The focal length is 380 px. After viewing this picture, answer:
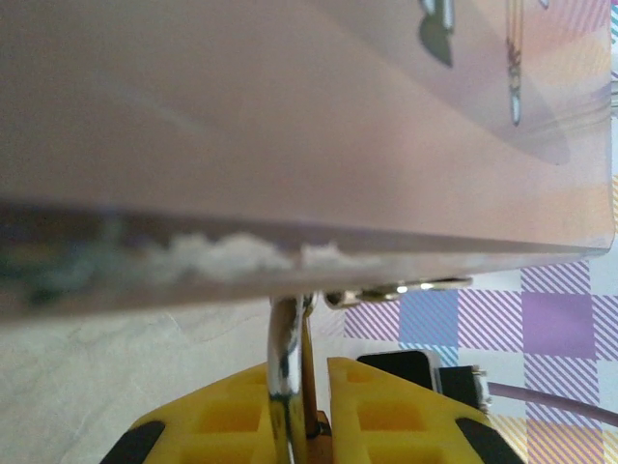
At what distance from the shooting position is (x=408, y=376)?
0.191 meters

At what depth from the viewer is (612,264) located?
0.531 m

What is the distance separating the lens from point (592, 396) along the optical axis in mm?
506

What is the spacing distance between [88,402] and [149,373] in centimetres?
3.3

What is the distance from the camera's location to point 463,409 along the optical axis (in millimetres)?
65

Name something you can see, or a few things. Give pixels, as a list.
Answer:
- silver shackle [286,348]

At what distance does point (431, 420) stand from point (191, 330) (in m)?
0.161

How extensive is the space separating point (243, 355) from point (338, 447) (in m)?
0.212

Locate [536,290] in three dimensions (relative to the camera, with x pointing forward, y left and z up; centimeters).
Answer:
(55.4, -34.3, -8.4)

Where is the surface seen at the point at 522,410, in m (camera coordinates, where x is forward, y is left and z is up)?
(0.525, -0.307, -0.248)

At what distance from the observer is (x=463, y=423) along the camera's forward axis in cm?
6.0

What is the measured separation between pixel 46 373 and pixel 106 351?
25mm

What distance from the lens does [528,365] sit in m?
0.536

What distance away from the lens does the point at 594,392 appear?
19.92 inches

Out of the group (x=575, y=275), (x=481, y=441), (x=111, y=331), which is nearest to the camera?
(x=481, y=441)

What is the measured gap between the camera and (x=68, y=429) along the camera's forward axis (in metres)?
0.133

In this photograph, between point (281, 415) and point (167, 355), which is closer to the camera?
point (281, 415)

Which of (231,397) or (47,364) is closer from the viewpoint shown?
(231,397)
